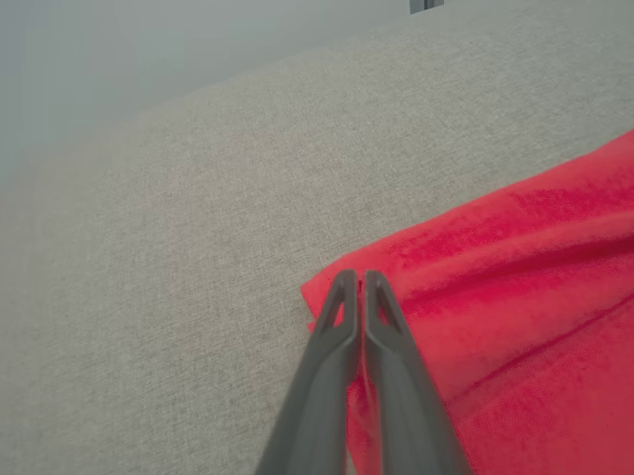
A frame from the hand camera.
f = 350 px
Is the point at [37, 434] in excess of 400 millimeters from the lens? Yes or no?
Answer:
No.
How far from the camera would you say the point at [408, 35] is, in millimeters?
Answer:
That's 307 millimeters.
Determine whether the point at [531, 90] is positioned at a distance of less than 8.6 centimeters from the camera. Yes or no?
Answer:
No.
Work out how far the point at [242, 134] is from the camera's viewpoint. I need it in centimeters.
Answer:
The depth is 26.7 centimeters.
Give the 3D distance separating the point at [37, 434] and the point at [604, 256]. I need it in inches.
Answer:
I get 10.2 inches.
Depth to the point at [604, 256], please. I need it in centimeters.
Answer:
Maybe 12.5 centimeters.
